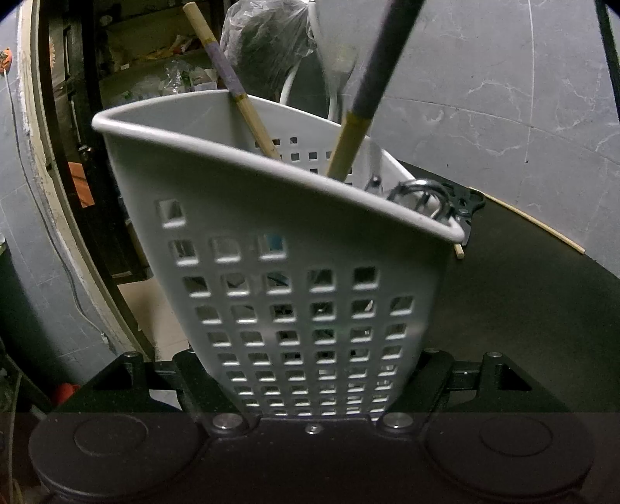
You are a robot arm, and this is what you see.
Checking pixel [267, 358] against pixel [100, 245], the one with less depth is pixel [267, 358].
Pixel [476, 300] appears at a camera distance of 9 in.
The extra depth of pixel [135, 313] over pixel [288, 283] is 48 in.
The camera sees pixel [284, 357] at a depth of 3 in.
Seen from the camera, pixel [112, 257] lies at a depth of 55 in.
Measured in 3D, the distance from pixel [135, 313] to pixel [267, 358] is 61 in.
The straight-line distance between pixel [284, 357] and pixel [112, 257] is 70 in.
